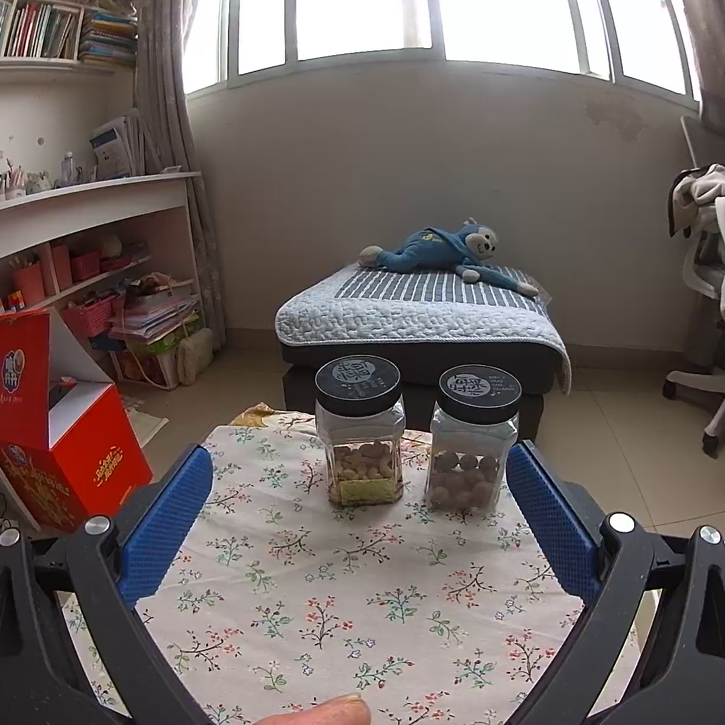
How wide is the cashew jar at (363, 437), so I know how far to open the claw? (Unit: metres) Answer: 0.091 metres
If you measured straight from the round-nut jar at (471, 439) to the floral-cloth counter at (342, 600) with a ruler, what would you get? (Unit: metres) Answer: 0.210 metres
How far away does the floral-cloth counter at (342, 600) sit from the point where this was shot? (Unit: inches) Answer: 11.9 inches
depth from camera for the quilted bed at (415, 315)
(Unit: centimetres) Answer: 66.9 centimetres
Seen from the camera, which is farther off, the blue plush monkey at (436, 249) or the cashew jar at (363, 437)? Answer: the blue plush monkey
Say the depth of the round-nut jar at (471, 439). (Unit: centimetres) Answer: 34.9 centimetres
